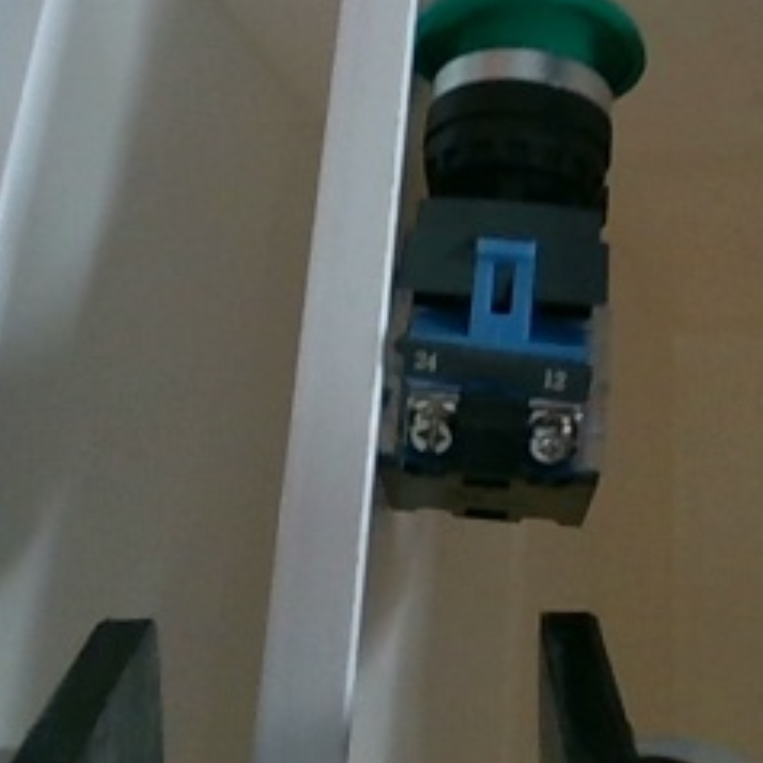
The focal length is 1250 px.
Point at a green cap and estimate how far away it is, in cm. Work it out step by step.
Position in the image: (543, 14)
Endpoints: (417, 21), (644, 40)
Apparent size = sqrt((644 - 417)^2 + (40 - 21)^2) = 228 px
Actual size ≈ 3.6 cm
Distance from the camera = focal length * actual size / apparent size = 1250 * 3.6 / 228 = 19.7 cm
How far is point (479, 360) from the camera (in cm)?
17.1
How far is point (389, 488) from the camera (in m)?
0.178
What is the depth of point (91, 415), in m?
0.213
